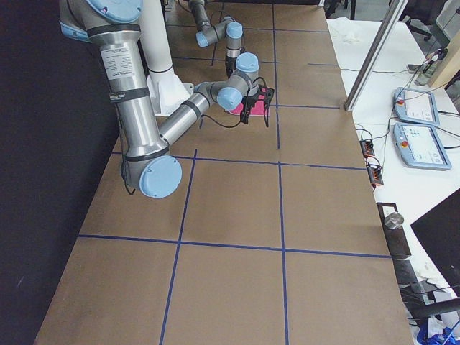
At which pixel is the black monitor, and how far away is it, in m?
(438, 232), 0.890 m
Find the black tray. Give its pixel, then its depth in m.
(396, 242), 1.061 m
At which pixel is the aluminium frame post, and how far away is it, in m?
(393, 13), 1.023 m
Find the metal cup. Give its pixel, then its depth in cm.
(394, 220), 109.6 cm
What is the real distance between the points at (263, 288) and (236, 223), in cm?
26.0
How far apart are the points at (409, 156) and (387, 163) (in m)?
0.108
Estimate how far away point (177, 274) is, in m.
0.958
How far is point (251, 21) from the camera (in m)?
1.999
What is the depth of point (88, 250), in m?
1.006
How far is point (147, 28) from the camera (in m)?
1.096
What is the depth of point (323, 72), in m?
1.632
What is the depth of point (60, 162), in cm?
102.0
